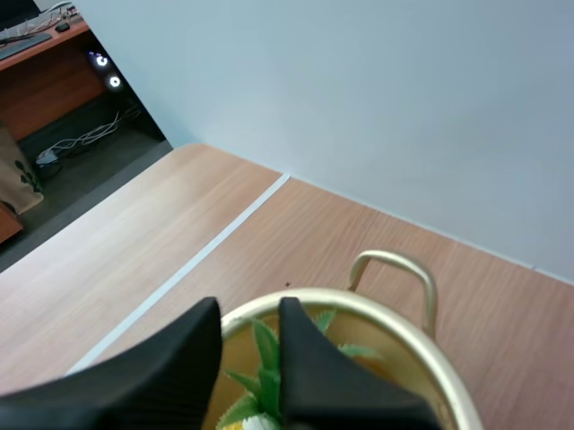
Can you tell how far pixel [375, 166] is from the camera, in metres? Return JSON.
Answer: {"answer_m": 0.304}
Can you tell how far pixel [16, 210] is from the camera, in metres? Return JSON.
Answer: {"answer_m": 2.019}
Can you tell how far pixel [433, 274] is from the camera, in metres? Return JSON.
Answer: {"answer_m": 0.281}
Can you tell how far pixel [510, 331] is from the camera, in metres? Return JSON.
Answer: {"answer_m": 0.238}
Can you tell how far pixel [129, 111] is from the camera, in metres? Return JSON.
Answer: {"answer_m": 2.547}
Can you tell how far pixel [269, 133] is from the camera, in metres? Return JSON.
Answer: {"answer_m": 0.383}
